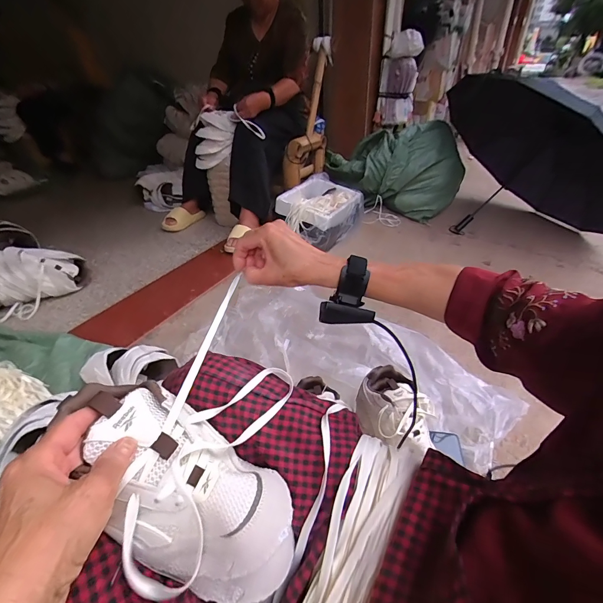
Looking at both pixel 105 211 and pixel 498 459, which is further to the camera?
pixel 105 211

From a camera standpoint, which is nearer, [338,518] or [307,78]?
[338,518]

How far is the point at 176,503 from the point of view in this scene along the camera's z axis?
277 mm

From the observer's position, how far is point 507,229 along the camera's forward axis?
1733 mm

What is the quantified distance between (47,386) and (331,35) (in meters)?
1.786

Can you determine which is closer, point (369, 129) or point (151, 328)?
point (151, 328)

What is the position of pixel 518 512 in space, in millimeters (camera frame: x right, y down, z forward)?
(145, 141, 228)

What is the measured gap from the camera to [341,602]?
26.1 cm

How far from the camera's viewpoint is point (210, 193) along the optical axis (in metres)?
1.479

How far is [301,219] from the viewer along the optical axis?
4.330 feet

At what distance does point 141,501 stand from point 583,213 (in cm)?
202.0

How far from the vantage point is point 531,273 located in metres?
1.479

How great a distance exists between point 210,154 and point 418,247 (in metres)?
0.983

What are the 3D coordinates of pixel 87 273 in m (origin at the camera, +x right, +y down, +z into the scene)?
(-0.761, -0.099, 1.213)

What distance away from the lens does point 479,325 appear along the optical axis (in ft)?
1.271

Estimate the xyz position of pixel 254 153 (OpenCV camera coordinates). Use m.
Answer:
(-0.190, -0.593, 1.370)

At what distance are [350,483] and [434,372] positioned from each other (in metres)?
0.616

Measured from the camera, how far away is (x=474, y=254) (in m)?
1.579

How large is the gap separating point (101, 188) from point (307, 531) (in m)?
1.930

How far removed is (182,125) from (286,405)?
204.1cm

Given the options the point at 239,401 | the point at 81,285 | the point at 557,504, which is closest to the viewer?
the point at 557,504

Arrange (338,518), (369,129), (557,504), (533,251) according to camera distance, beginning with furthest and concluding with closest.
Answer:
(369,129)
(533,251)
(338,518)
(557,504)

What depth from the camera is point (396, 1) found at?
55.60 inches
